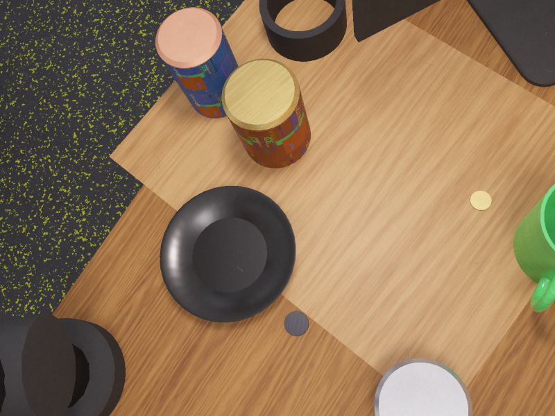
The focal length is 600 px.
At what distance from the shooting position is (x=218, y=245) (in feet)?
2.081

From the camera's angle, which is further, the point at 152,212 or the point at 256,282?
the point at 152,212

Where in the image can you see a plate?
[227, 254]

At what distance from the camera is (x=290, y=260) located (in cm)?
60.6

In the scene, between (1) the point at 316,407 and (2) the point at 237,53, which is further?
(2) the point at 237,53

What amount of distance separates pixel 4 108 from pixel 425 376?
1563mm

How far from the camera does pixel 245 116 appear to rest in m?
0.554

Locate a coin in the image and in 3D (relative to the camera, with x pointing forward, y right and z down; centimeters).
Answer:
[296,323], at (60.1, 1.9, 11.5)

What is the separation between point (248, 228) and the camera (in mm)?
635

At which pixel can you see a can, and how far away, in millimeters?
[197,57], 565 millimeters

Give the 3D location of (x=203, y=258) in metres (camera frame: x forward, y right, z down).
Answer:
(0.633, -0.078, 0.054)

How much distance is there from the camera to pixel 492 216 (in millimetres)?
602

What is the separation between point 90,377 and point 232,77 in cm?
32.0

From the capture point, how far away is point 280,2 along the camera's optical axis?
69.6cm

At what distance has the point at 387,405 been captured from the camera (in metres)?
0.535

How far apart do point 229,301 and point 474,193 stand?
0.271m

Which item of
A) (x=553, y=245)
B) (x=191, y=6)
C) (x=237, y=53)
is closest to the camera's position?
(x=553, y=245)

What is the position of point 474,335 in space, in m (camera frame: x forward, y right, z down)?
(0.573, 0.188, 0.122)

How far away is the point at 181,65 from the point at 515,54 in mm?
350

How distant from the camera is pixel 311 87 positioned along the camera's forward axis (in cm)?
67.4
